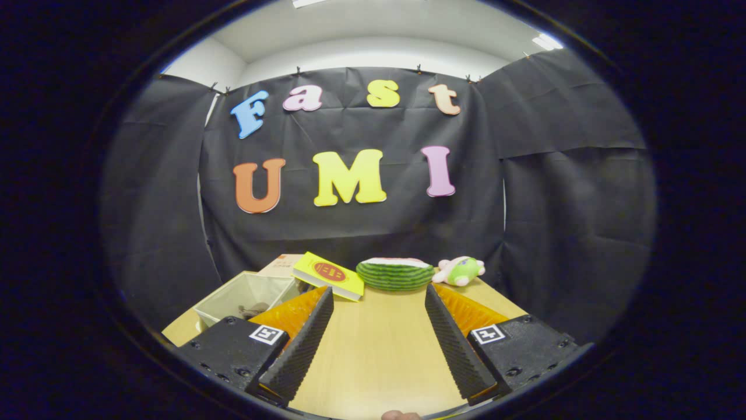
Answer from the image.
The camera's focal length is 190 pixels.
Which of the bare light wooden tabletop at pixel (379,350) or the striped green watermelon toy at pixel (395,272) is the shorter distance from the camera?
The bare light wooden tabletop
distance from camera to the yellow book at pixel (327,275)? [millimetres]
~645 mm
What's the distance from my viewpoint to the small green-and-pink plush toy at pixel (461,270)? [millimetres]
~633 mm
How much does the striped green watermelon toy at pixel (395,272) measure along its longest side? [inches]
~11.3 in
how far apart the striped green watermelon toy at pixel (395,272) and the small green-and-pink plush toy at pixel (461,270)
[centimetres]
~24.8 cm
